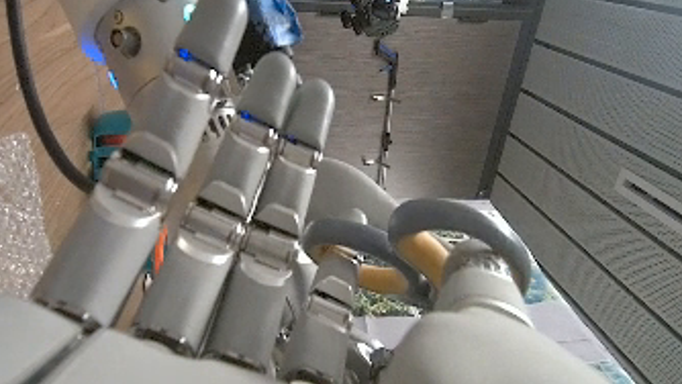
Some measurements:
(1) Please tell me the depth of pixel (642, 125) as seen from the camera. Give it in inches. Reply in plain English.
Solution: From the lens, pixel (642, 125) is about 65.3 in away.
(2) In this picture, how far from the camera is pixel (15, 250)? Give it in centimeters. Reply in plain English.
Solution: The estimated depth of pixel (15, 250) from the camera is 31.6 cm.
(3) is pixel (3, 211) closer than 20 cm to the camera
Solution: Nope
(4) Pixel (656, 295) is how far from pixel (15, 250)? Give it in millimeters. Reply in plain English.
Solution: The straight-line distance between pixel (15, 250) and pixel (656, 295) is 1792 mm.
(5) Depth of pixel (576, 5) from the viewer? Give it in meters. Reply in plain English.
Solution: The camera is separated from pixel (576, 5) by 1.964 m.
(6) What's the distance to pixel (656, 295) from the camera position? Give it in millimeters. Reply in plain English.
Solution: The depth of pixel (656, 295) is 1556 mm.
